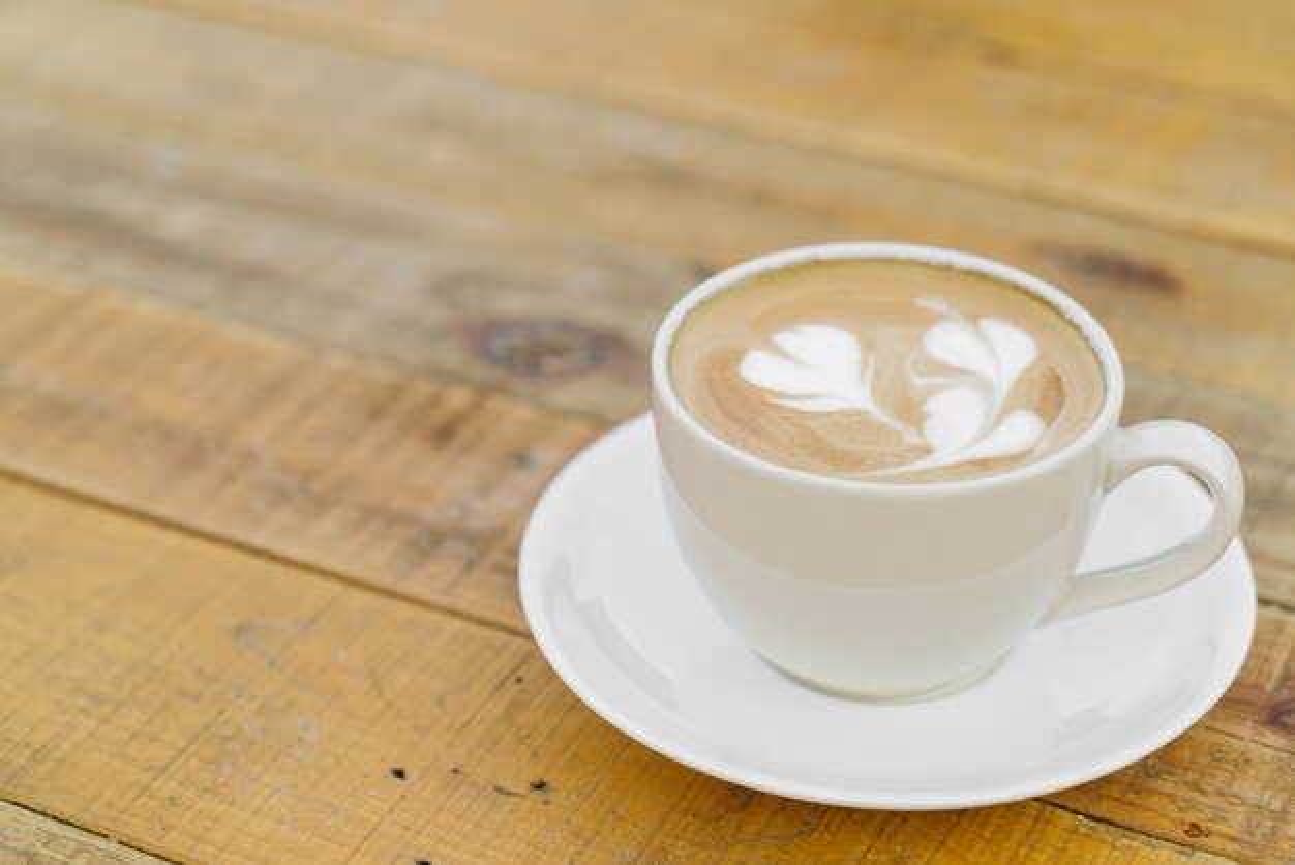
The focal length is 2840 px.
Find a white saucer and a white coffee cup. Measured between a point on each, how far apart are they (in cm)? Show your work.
White saucer: at (867, 746), depth ≈ 56.9 cm
White coffee cup: at (925, 537), depth ≈ 54.6 cm
Difference across the image ≈ 4.4 cm
Depth difference = 56.9 - 54.6 = 2.3 cm
Distance = √(difference across the image² + depth difference²) = √(4.4² + 2.3²) = 5.0 cm
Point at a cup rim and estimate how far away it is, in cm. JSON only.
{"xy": [888, 253], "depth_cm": 61.9}
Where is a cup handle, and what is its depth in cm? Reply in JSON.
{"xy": [1176, 557], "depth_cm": 57.3}
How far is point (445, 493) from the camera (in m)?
0.67
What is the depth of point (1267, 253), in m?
0.76
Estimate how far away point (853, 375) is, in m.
0.59
